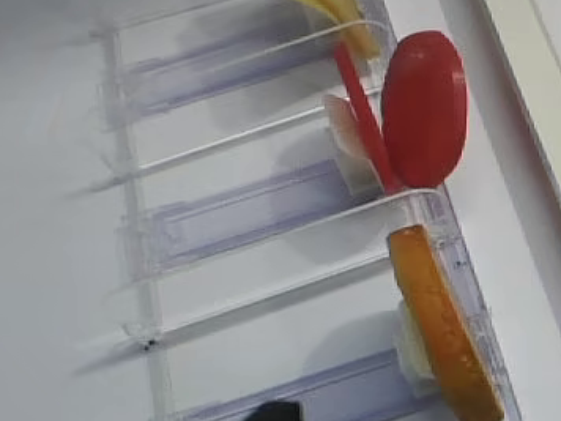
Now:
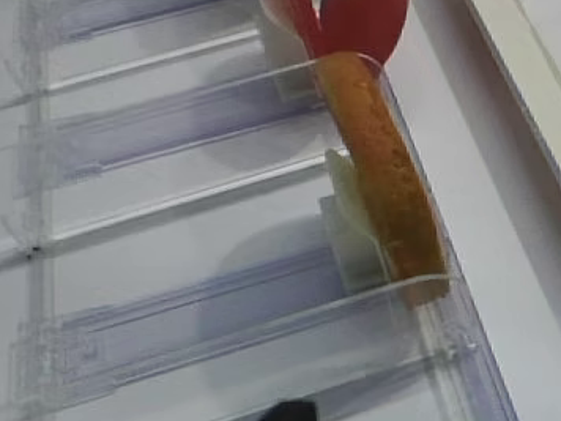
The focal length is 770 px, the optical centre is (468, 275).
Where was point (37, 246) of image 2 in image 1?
[152, 340]
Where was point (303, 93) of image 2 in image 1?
[368, 187]
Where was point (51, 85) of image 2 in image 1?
[140, 166]
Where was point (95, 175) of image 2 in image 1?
[192, 265]
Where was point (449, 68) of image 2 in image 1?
[501, 154]
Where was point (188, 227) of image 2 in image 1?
[277, 322]
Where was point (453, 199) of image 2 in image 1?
[505, 299]
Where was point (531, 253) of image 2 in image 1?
out of view
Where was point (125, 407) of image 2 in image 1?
out of view
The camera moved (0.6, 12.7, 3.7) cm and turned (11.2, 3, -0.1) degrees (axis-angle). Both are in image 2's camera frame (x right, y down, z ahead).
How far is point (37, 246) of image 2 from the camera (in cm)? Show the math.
In image 1: (152, 340)
Lens distortion: small
Without the rotation = (152, 340) rotated by (-11.2, -3, 0.1) degrees = (91, 499)
Parallax in y = 499 - 246 = 253 px
Pixels from centre = 499 - 275 = 224 px
Depth = (focal length * move down - pixels from centre * move ahead) / parallax = (770 * 12.7 - 224 * 3.7) / 253 = (9779 - 828.8) / 253 = 8950.2 / 253 = 35.4 cm
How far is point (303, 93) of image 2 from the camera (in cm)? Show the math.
In image 1: (368, 187)
Lens distortion: small
Without the rotation = (368, 187) rotated by (-11.2, -3, 0.1) degrees = (327, 338)
Parallax in y = 338 - 93 = 245 px
Pixels from centre = 338 - 275 = 63 px
Depth = (focal length * move down - pixels from centre * move ahead) / parallax = (770 * 12.7 - 63 * 3.7) / 245 = (9779 - 233.1) / 245 = 9545.9 / 245 = 39.0 cm
